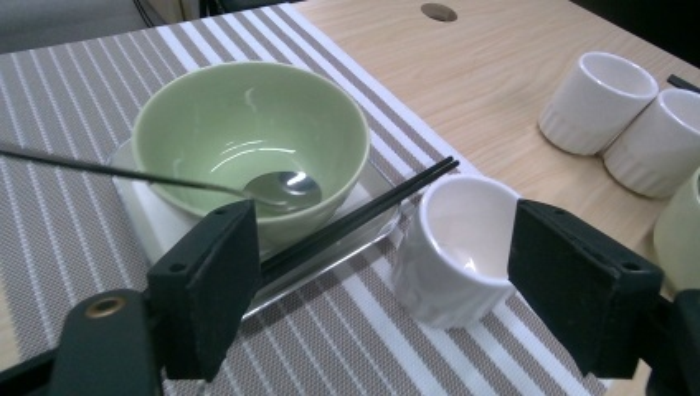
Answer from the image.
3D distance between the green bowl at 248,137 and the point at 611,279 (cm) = 22
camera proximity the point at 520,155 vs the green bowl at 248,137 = green bowl at 248,137
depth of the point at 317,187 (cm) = 24
